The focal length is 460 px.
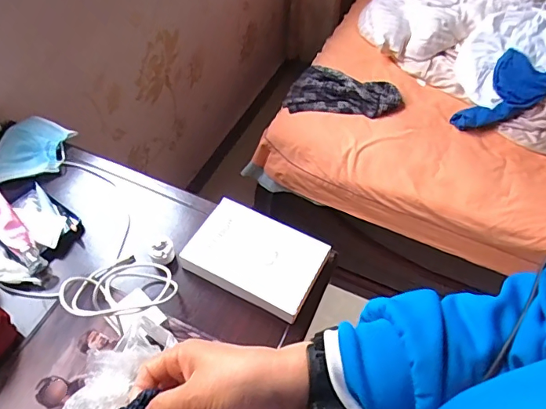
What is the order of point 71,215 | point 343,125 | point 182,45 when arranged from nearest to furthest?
1. point 71,215
2. point 343,125
3. point 182,45

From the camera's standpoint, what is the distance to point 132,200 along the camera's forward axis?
2.249 ft

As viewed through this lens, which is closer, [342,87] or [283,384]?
[283,384]

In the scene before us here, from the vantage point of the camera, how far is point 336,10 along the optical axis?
1.752 m

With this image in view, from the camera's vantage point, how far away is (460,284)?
126.4 centimetres

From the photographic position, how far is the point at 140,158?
1.214 meters

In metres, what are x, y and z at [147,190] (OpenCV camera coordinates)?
(-0.190, -0.022, 0.694)

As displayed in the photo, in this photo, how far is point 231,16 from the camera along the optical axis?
145.1 cm

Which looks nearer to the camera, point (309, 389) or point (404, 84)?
point (309, 389)

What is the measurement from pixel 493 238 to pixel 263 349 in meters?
0.887

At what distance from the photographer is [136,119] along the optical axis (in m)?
1.121

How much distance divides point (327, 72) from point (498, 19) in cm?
44.6

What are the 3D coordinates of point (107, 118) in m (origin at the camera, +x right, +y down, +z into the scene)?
(-0.370, -0.193, 1.025)

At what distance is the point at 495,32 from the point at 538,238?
54.4 cm

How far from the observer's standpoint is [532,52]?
1154mm

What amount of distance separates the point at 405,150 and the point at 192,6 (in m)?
0.696

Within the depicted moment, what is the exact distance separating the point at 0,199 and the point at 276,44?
1.433m

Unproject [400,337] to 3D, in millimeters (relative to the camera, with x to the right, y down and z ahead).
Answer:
(90, 94, 322)

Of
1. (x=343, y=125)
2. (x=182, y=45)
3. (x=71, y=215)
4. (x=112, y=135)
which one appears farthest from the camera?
(x=182, y=45)

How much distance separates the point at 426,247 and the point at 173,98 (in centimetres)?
79.0

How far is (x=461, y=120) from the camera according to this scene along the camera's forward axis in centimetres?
115.0

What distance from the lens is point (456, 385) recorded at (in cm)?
30.6

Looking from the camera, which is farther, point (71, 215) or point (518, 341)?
point (71, 215)
